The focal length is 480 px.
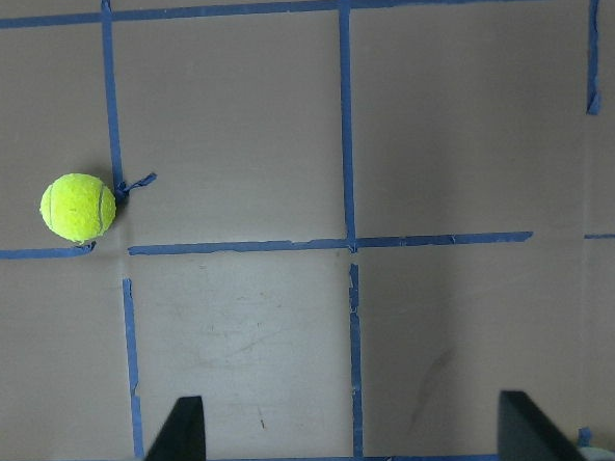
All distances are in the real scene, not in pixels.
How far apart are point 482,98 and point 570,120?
9.1 centimetres

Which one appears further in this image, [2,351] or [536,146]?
[2,351]

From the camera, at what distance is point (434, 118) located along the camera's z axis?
0.481m

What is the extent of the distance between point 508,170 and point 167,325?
388mm

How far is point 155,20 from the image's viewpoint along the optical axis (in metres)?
0.482

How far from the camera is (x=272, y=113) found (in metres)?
0.487

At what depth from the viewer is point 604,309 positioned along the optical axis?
19.44 inches

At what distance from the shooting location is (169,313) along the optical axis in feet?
1.680

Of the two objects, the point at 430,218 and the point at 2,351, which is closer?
the point at 430,218

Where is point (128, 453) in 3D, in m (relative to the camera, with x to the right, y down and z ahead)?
(-0.197, 0.246, 0.530)

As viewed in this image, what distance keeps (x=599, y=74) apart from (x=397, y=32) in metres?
0.204

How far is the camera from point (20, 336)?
0.522 metres

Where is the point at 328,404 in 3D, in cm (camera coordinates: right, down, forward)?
(2.3, 18.7, 51.5)

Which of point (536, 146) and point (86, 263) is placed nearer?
point (536, 146)

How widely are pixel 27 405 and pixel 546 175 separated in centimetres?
60.5

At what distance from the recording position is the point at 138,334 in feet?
1.693

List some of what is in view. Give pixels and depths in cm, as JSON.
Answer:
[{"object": "table", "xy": [354, 444], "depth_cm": 51.9}]

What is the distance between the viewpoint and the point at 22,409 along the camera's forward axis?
530 millimetres
